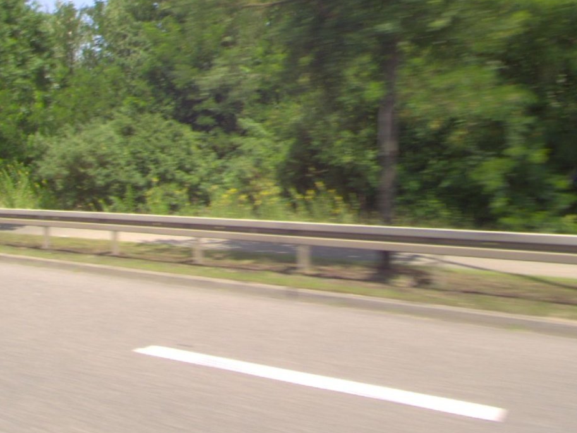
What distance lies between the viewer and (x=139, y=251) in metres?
11.7

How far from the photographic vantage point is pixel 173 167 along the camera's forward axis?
1863 cm

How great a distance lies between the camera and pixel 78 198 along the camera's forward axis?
66.2 ft

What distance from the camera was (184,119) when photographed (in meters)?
20.7

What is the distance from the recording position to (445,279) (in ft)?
28.5

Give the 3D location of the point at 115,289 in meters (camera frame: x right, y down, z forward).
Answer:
(-2.47, 1.00, 8.75)

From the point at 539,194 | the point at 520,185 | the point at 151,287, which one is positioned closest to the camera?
the point at 151,287

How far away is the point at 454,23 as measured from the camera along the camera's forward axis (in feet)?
28.0

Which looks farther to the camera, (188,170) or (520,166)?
(188,170)

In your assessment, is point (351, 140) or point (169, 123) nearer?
point (351, 140)

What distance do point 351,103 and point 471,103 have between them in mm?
3359

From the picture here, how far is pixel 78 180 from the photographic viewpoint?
65.8ft

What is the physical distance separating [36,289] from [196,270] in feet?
7.74

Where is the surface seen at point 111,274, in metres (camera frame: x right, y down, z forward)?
(-2.87, 0.90, 9.88)

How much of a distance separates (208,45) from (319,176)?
584cm

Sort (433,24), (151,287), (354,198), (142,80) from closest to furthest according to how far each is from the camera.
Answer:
1. (433,24)
2. (151,287)
3. (354,198)
4. (142,80)

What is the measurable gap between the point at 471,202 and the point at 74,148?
1164 centimetres

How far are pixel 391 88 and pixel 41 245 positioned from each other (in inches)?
311

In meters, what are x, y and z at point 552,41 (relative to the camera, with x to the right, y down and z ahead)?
(5.90, -3.81, 14.33)

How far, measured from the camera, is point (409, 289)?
26.4ft

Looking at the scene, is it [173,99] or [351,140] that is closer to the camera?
[351,140]

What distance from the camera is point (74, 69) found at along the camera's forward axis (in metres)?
26.2

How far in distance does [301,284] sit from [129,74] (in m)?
18.2
